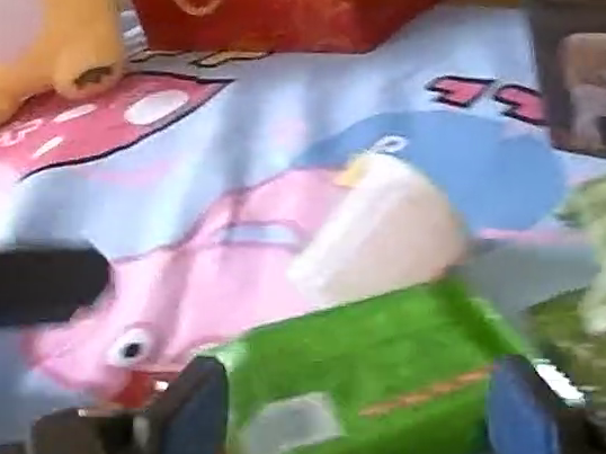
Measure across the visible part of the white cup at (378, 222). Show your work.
Physical span ≈ 4.5 cm
Edge pixels: (305, 242), (451, 203)
Span in pixels = sqrt((451 - 305)^2 + (242 - 203)^2) = 151 px
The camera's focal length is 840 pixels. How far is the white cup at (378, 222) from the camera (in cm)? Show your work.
Depth = focal length * physical span / span in pixels = 840 * 4.5 / 151 = 25.0 cm
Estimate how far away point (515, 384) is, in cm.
11.2
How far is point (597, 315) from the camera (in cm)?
18.8
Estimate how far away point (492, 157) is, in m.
0.319
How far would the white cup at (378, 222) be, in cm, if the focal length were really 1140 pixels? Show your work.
Depth = focal length * physical span / span in pixels = 1140 * 4.5 / 151 = 34.0 cm
